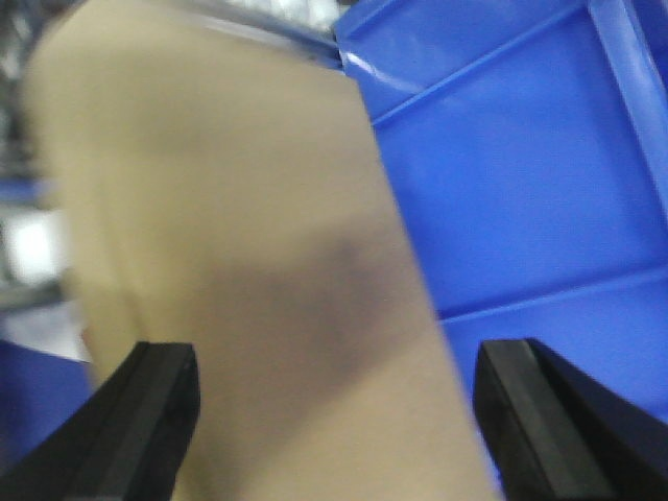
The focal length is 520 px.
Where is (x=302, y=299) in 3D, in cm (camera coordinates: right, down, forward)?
(-1.3, 2.7, 21.4)

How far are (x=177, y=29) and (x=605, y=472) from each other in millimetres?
196

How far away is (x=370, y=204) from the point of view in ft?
0.91

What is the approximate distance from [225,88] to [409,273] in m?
0.14

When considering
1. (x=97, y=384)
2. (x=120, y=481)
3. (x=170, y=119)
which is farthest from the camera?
(x=170, y=119)

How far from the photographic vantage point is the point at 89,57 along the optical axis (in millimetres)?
165

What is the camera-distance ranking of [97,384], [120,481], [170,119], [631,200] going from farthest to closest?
[631,200]
[170,119]
[97,384]
[120,481]

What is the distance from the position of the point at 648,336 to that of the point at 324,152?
0.18 meters

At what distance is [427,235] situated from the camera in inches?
13.06

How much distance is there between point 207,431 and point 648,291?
21.5cm

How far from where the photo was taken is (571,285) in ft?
0.91

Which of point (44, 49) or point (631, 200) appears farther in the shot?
point (631, 200)

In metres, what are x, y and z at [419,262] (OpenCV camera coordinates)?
(0.055, 0.019, 0.334)

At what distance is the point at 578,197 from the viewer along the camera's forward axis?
0.885 ft

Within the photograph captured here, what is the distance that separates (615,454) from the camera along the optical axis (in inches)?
2.81

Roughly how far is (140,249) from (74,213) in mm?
21

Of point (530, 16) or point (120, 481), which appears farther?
point (530, 16)

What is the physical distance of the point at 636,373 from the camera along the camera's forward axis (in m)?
0.26

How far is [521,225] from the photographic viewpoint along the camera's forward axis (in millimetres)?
293

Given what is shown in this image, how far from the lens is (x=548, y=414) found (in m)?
0.09

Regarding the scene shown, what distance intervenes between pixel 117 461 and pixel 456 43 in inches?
11.49

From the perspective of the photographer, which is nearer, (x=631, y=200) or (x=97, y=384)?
(x=97, y=384)

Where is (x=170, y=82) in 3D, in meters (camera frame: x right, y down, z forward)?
(-0.060, -0.055, 0.191)
